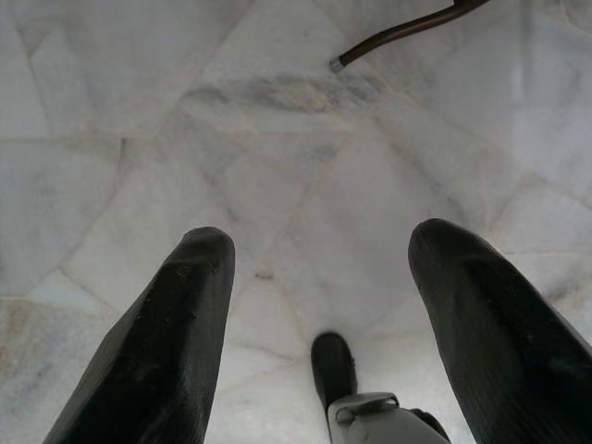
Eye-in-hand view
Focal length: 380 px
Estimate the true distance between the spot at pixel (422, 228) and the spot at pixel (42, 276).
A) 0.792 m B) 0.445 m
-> A) 0.792 m
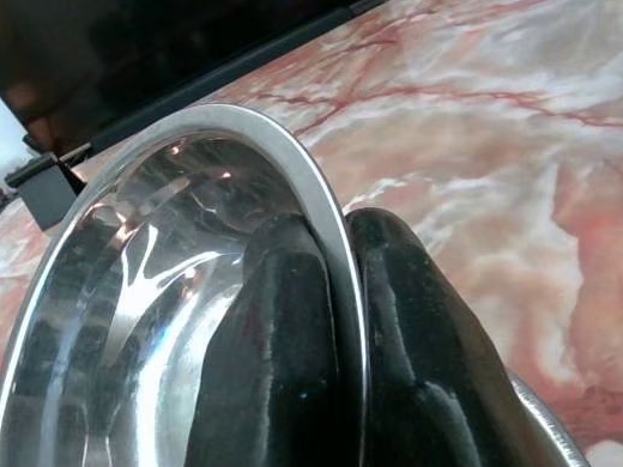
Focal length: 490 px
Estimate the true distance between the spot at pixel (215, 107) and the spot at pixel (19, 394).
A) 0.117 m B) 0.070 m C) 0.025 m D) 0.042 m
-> A) 0.117 m
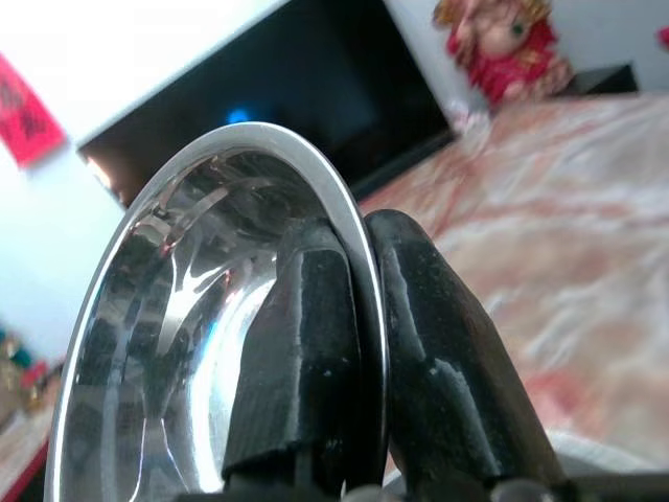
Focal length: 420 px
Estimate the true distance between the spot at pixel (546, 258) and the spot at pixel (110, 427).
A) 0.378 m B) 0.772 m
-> A) 0.378 m
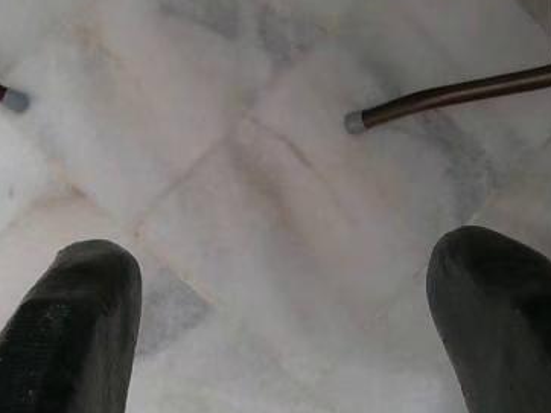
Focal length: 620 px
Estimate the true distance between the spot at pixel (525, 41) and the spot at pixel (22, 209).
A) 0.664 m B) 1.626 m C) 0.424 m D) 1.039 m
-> A) 0.664 m
